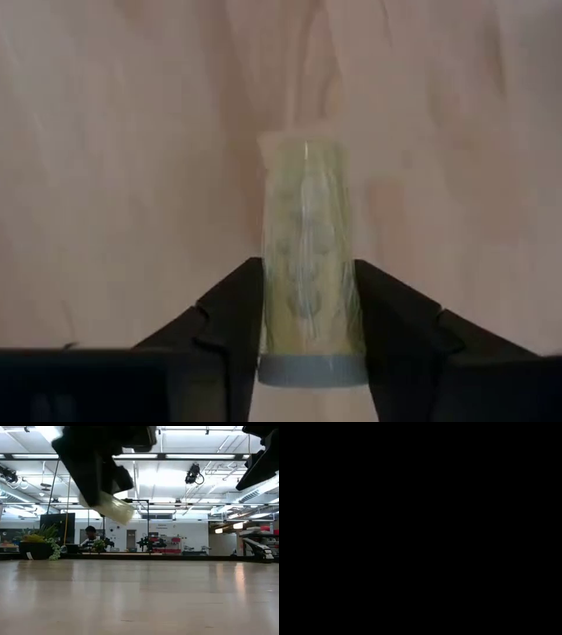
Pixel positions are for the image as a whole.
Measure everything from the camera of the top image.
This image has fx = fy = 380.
Find the difference in distance from the camera, the spot at x=9, y=282 versus the medicine bottle at x=307, y=235. In cm, please. Just the number.
6.4
Find the difference in distance from the camera, the spot at x=455, y=75 versus the spot at x=338, y=311. In cm, please. Just the number.
10.7
Find the difference in distance from the camera, the spot at x=351, y=204 versus the spot at x=109, y=155. In cm, please. Just the number.
2.6
What is the direct line distance between the medicine bottle at x=307, y=235 and the spot at x=338, y=311 in cm? Just the number.
1.9
Is the spot at x=528, y=166 more than 40 cm from where the picture was taken? Answer yes or no.
No
distance from camera to the spot at x=375, y=65 in cm? Just the number.
18.5
